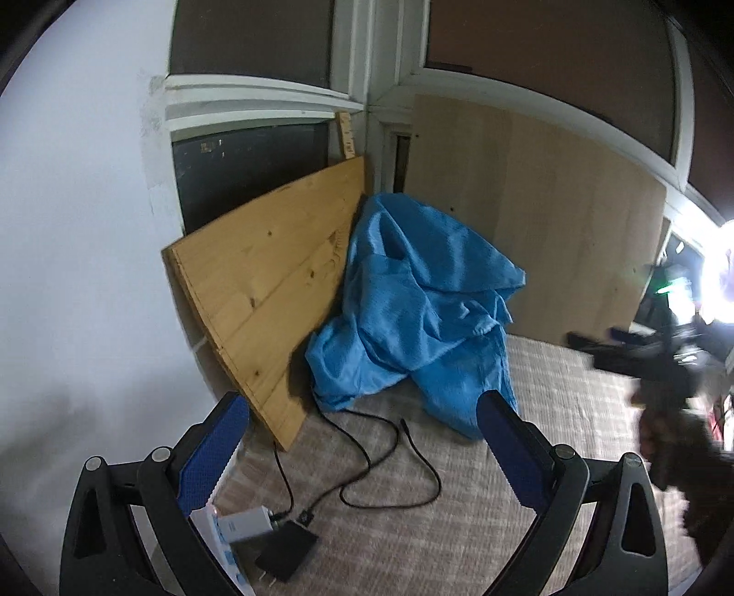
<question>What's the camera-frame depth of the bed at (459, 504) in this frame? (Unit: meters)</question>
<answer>Its depth is about 0.26 meters.</answer>
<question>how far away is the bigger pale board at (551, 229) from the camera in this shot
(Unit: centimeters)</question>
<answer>Around 39 centimeters.</answer>
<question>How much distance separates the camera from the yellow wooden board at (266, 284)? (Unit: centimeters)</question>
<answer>It's 25 centimeters away.</answer>
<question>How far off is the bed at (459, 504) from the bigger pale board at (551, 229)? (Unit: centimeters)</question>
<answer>44 centimeters or so.</answer>
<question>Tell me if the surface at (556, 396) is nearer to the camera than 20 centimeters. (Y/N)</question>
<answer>N</answer>
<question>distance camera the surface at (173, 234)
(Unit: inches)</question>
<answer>That's 6 inches.</answer>
